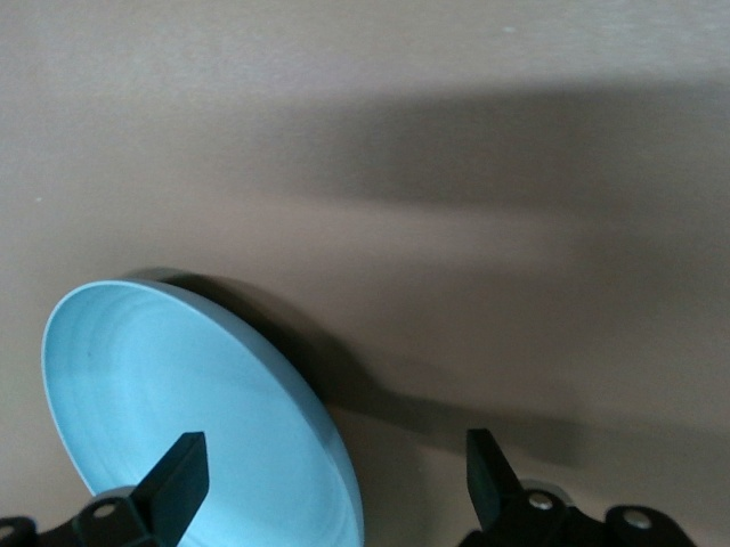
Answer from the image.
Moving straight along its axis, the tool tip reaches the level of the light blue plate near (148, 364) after three inches.
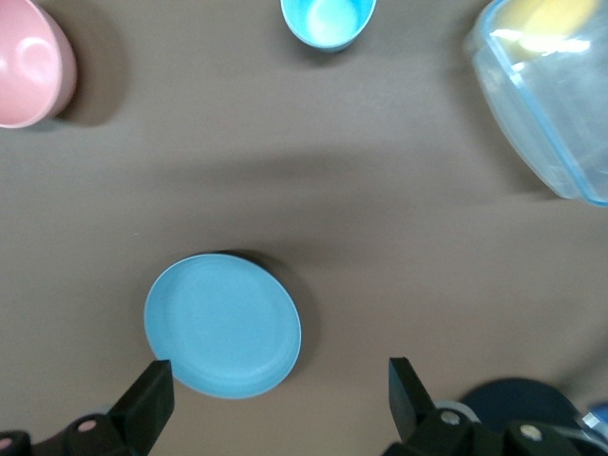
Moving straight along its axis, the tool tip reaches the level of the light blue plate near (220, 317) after twelve inches.
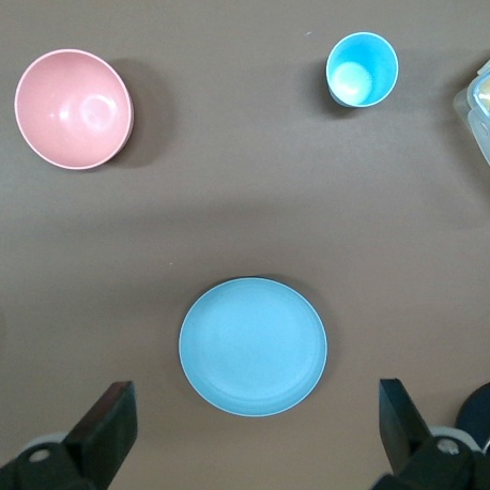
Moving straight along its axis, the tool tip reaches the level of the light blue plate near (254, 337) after sixteen inches.
